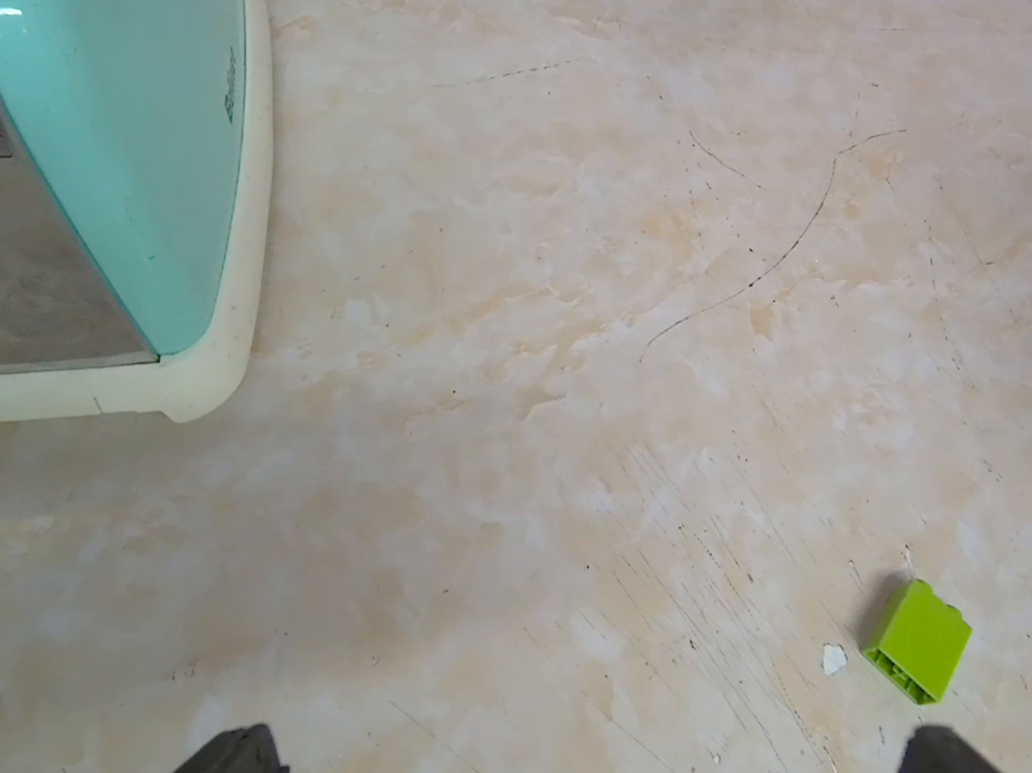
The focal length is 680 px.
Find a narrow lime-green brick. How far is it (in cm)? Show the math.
Pixel: (921, 640)
Opposite edges: (890, 679), (953, 607)
Span in the image = √((953 - 890)² + (679 - 607)²) = 96 px
True span ≈ 4.3 cm
Depth = focal length · true span / span in the image = 680 · 4.3 / 96 = 30.5 cm
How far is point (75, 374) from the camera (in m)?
0.264
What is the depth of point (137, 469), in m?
0.288
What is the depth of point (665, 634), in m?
0.292
